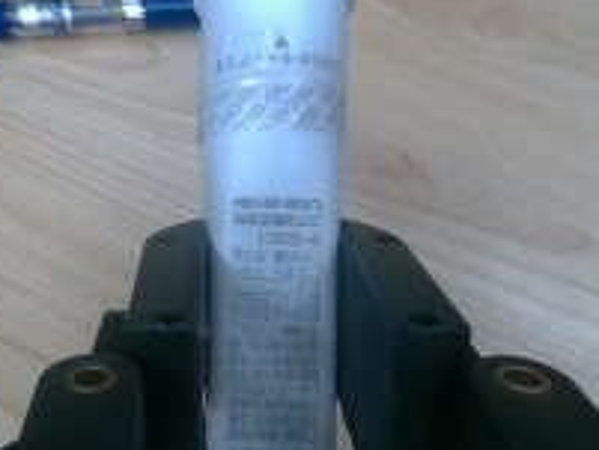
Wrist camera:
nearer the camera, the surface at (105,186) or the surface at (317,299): the surface at (317,299)
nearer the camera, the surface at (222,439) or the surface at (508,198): the surface at (222,439)
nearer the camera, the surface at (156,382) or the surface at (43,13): the surface at (156,382)
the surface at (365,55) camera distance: 20.4 centimetres
